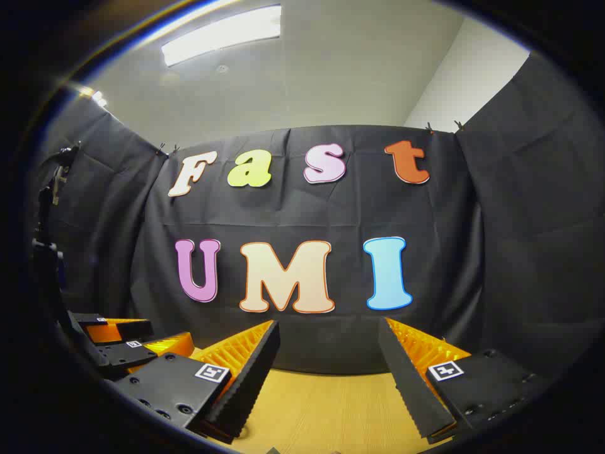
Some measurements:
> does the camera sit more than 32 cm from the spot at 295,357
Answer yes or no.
yes
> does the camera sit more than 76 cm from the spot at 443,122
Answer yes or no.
yes
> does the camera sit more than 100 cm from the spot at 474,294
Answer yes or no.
no
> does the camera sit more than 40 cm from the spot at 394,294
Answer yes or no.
yes
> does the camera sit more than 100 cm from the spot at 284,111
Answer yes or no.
yes
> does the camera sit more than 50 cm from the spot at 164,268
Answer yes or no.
yes
